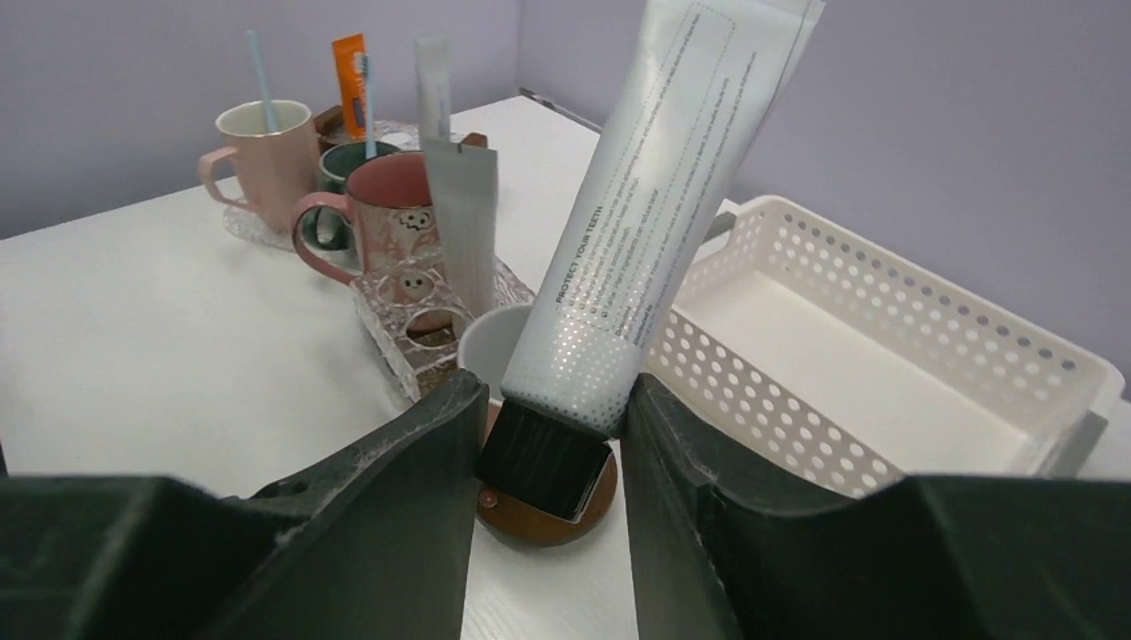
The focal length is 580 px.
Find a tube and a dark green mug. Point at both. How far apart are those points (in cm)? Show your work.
Tube: pixel (720, 47), depth ≈ 13.3 cm
Dark green mug: pixel (327, 234), depth ≈ 52.9 cm
Difference across the image ≈ 25.3 cm
Depth difference = 52.9 - 13.3 = 39.6 cm
Total distance = √(difference across the image² + depth difference²) = √(25.3² + 39.6²) = 47.0 cm
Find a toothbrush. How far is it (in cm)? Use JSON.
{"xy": [252, 36], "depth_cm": 54.6}
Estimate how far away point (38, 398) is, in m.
0.43
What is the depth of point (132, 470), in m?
0.39
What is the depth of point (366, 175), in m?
0.41
